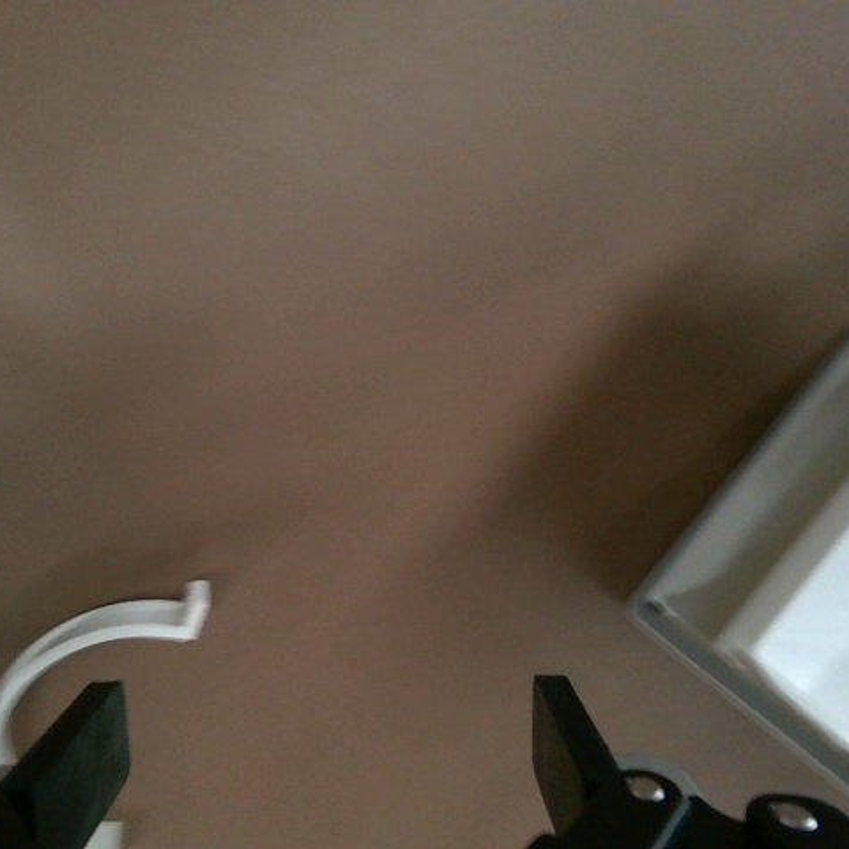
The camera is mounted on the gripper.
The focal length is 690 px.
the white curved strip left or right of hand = left
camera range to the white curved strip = 381 millimetres
